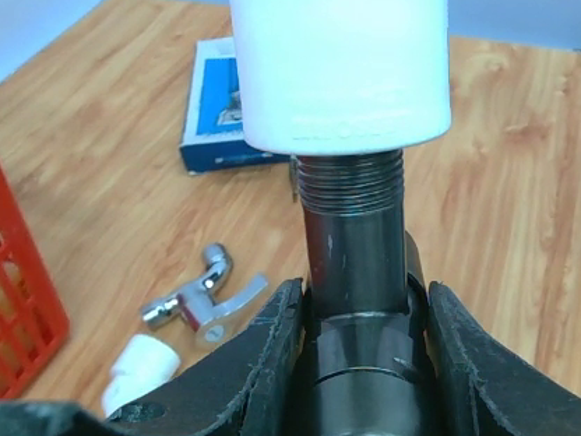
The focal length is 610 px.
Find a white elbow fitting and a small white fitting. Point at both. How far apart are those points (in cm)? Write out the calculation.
White elbow fitting: pixel (341, 38), depth ≈ 8.8 cm
Small white fitting: pixel (138, 365), depth ≈ 39.2 cm
Gap in the image plane ≈ 18.9 cm
Depth gap = 39.2 - 8.8 = 30.4 cm
Straight-line distance = √(gap in the image plane² + depth gap²) = √(18.9² + 30.4²) = 35.8 cm
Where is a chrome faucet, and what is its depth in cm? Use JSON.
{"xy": [203, 292], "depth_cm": 44.6}
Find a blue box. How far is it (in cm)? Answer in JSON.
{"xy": [217, 108], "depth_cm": 58.7}
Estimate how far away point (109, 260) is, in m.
0.500
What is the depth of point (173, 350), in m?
0.438
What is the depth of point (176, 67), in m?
0.695
